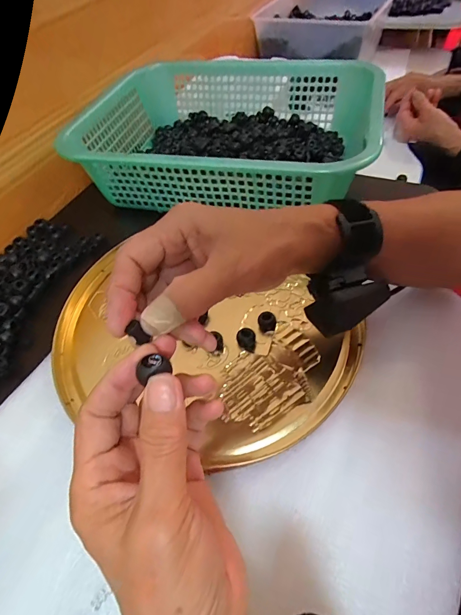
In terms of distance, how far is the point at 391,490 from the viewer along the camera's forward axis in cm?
25.5

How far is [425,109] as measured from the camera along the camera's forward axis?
689mm

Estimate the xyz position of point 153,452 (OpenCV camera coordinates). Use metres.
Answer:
(-0.035, 0.065, 0.153)

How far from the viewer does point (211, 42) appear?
1019mm

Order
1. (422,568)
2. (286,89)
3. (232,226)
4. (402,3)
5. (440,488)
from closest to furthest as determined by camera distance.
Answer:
(232,226), (422,568), (440,488), (286,89), (402,3)

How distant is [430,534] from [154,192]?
0.440 meters

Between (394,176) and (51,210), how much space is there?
2.040 ft

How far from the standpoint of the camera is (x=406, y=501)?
9.85 inches

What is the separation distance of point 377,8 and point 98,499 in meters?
1.505

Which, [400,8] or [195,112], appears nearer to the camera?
[195,112]

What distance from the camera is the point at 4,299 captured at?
1.245 ft

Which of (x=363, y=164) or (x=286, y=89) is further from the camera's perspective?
(x=286, y=89)

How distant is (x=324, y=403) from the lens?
0.928ft

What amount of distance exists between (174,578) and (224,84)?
2.139ft

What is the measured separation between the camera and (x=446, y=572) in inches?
8.81

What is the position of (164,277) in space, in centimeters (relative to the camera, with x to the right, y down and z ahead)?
(-4.3, -1.9, 22.4)

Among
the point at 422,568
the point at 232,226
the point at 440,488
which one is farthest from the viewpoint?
the point at 440,488

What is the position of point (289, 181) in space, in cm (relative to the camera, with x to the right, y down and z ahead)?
(6.3, -13.5, 36.7)

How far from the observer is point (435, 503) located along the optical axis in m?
0.248

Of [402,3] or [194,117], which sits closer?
[194,117]

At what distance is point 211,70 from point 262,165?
13.63 inches

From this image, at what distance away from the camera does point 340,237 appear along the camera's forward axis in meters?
0.233

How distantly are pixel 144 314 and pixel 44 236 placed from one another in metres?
0.359
